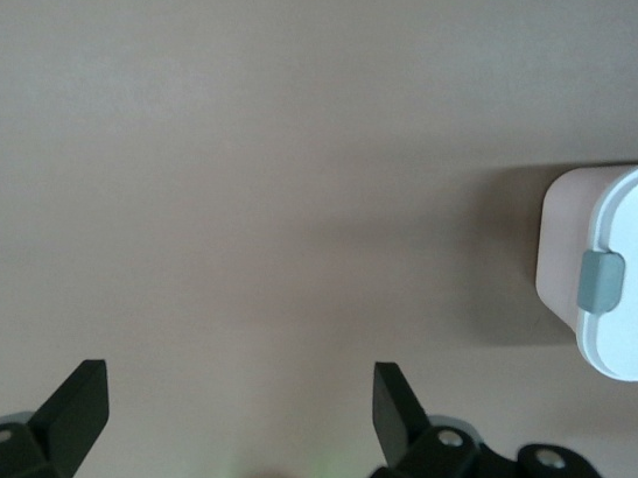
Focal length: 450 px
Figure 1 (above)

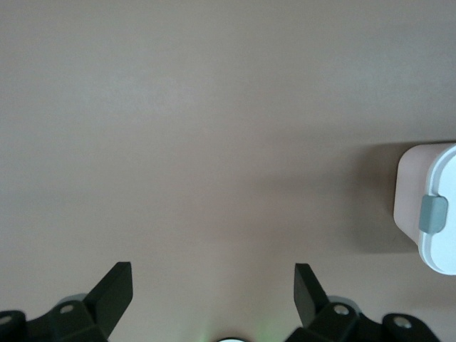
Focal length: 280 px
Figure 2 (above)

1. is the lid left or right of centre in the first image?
right
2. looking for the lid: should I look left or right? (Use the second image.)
right
